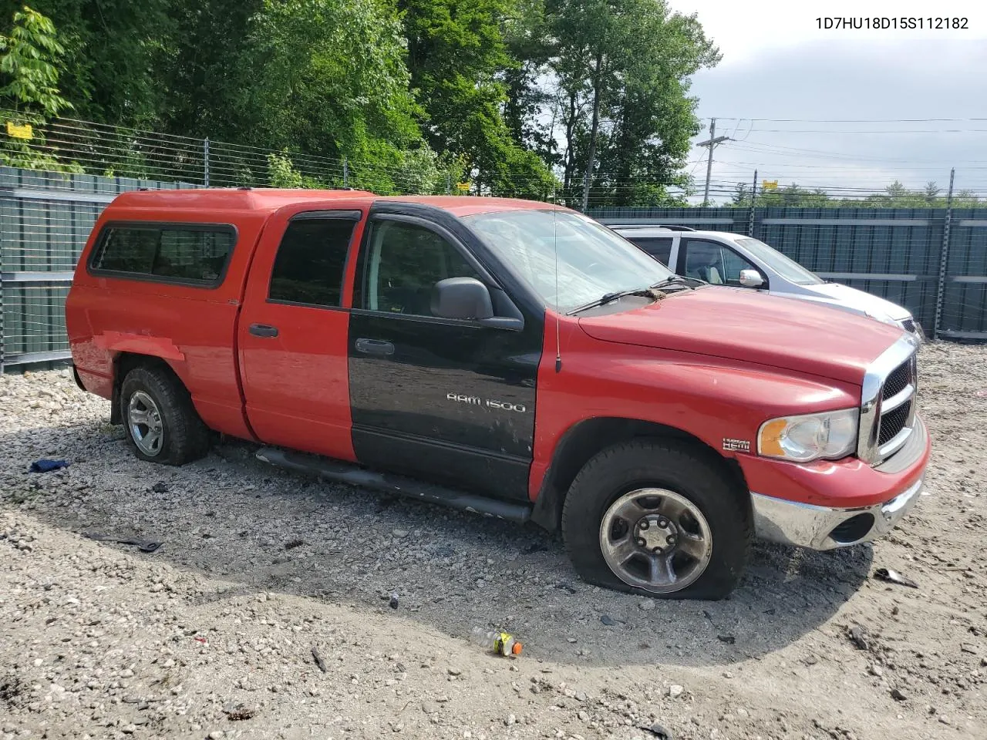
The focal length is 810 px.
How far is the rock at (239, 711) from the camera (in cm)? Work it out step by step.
Edge pixels: (224, 711), (257, 711)
True size ≈ 12.4 cm
Size in the image = 257 − 224 = 33 px
Distance = focal length × true size ÷ size in the image = 810 × 12.4 ÷ 33 = 304.4 cm
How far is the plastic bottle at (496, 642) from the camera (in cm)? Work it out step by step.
Edge pixels: (472, 630), (521, 652)
True size ≈ 23.2 cm
Size in the image = √((521 − 472)² + (652 − 630)²) = 54 px
Distance = focal length × true size ÷ size in the image = 810 × 23.2 ÷ 54 = 348.0 cm
